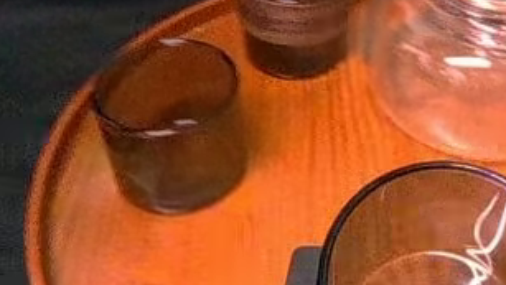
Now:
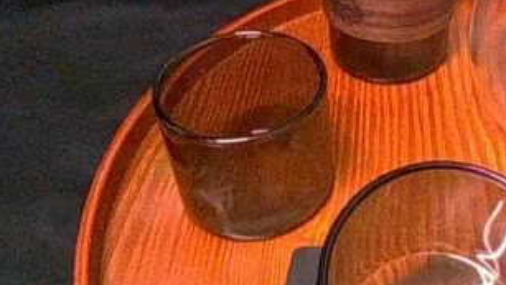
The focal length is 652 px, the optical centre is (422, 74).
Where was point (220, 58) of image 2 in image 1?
[147, 62]
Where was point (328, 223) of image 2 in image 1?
[242, 198]
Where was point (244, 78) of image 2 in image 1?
[168, 78]
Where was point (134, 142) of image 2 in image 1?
[70, 132]
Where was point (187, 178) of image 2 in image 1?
[120, 164]
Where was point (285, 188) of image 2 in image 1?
[206, 170]
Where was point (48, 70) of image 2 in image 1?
out of view
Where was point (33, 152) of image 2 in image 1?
out of view
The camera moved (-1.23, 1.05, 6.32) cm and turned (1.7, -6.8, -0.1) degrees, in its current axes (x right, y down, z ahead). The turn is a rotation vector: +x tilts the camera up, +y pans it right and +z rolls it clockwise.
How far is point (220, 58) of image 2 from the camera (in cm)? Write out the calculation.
Same point in image 1: (147, 62)
Lens distortion: small
Without the rotation = (147, 62) rotated by (-1.7, 6.8, 0.1) degrees = (234, 81)
Shift in y = 81 − 58 = 23 px
Pixels from centre = 81 − 74 = 7 px
Depth = (focal length × move down − pixels from centre × move ahead) ÷ shift = (652 × 1.05 − 7 × 6.32) ÷ 23 = (684.6 − 44.24) ÷ 23 = 640.36 ÷ 23 = 27.8 cm
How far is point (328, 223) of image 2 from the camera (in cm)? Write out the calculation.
Same point in image 1: (242, 198)
Lens distortion: small
Without the rotation = (242, 198) rotated by (-1.7, 6.8, 0.1) degrees = (322, 215)
Shift in y = 215 − 223 = -8 px, too small to triangulate
Estimated depth ≈ 27.2 cm
